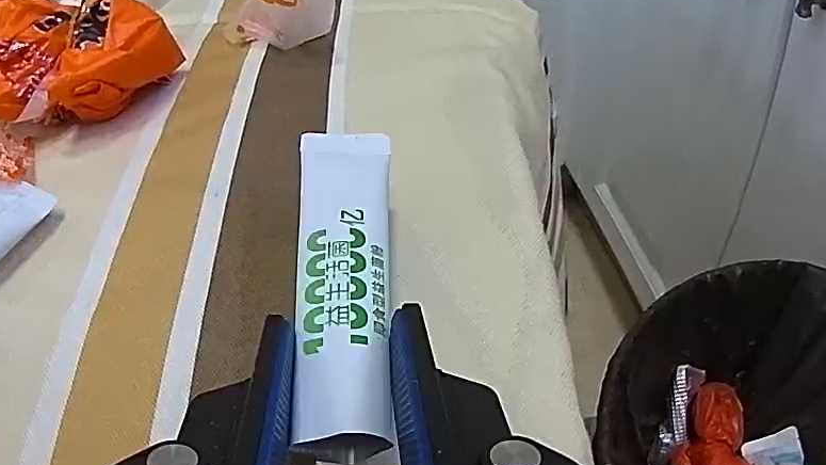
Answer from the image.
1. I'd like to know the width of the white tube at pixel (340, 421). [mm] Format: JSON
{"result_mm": 18}
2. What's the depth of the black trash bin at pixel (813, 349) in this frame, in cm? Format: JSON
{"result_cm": 35.2}
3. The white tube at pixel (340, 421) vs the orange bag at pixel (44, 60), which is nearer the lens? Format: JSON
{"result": "white tube"}
